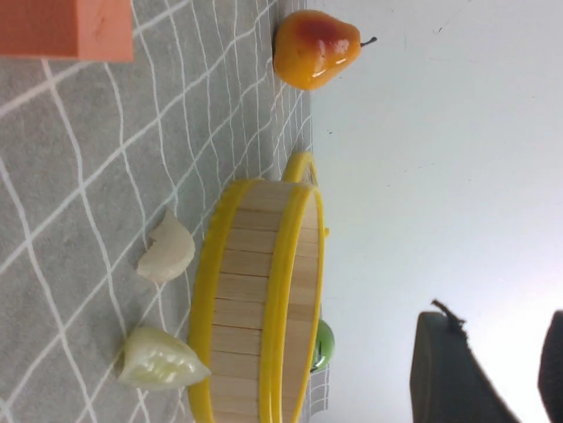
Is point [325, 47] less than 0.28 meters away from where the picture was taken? No.
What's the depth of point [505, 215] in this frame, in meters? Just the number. 0.825
